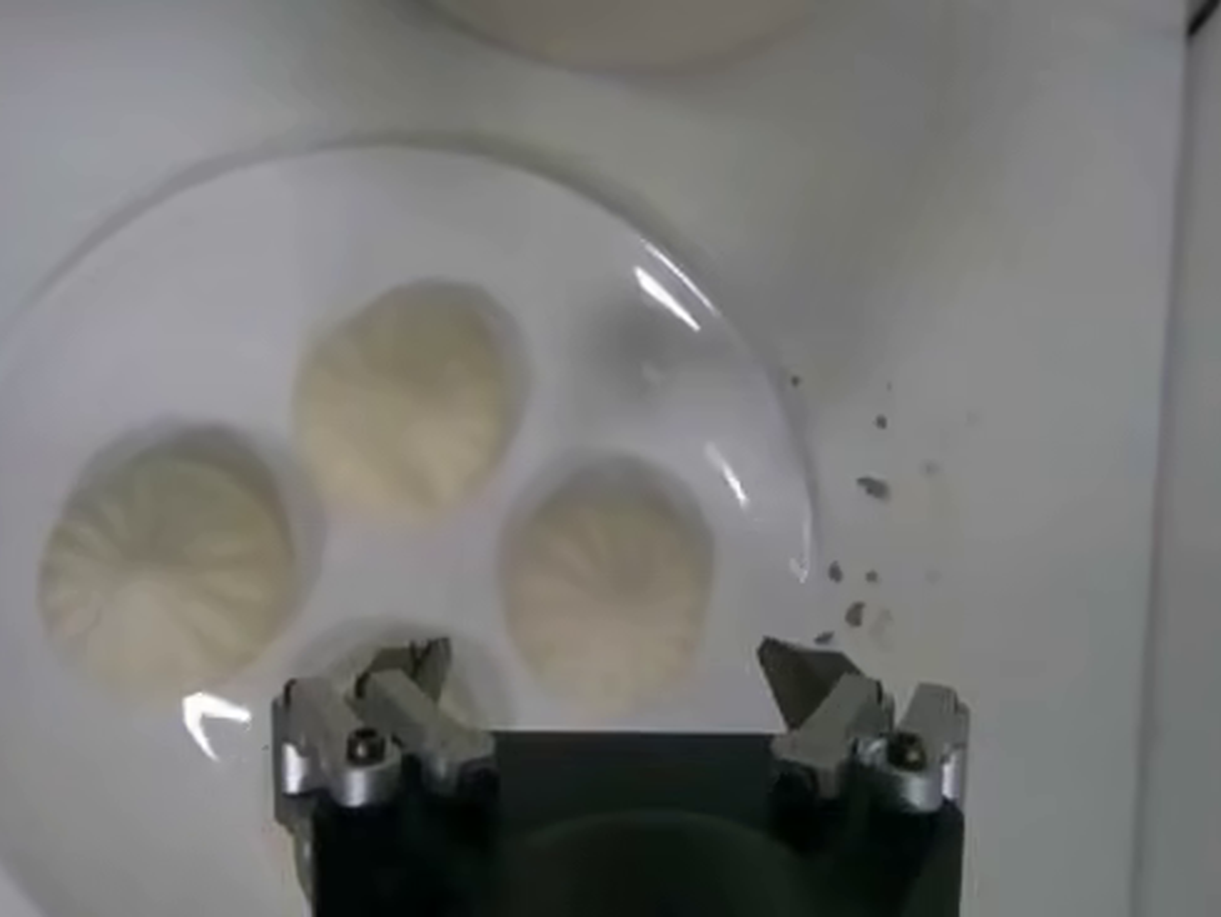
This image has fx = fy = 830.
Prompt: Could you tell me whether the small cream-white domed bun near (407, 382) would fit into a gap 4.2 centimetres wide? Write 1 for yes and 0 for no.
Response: 0

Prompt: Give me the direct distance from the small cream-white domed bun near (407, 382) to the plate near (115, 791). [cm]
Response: I'd say 17.8 centimetres.

